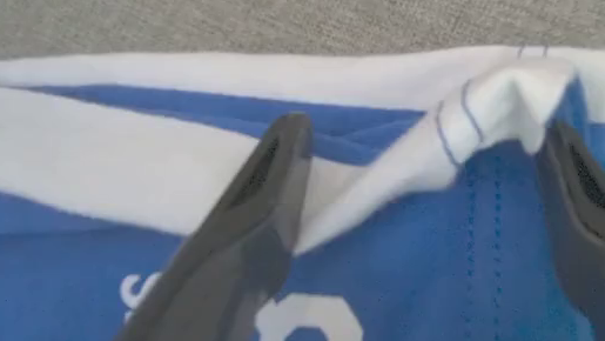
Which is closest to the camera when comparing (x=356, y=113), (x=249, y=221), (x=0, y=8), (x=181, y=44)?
(x=249, y=221)

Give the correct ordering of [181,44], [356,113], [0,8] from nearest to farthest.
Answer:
[356,113]
[181,44]
[0,8]

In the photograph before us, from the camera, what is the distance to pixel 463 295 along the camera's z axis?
0.102m

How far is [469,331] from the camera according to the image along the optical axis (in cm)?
10.0

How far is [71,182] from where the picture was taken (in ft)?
0.411

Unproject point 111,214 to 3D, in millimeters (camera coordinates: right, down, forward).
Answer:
(-36, 8, 122)

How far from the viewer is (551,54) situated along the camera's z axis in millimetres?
106

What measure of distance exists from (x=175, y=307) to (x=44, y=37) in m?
0.103

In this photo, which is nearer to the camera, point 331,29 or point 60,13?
point 331,29

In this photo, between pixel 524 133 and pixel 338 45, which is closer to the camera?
pixel 524 133

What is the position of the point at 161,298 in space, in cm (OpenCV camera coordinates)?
(-1.6, 1.5, 7.6)

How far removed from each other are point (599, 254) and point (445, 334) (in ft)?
0.116

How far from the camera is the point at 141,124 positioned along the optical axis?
0.416ft

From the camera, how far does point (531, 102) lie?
0.092 metres

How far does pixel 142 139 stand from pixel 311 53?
39 mm

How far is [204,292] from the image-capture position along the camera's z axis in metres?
0.077

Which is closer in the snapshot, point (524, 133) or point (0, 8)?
point (524, 133)

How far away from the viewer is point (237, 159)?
0.391 feet

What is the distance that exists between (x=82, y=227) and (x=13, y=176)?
1.7 cm

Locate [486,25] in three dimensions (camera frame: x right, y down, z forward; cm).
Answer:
(3.8, -3.0, 11.3)

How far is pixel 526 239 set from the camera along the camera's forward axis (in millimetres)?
100

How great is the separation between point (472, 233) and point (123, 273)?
0.068m

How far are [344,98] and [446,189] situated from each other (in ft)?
0.092
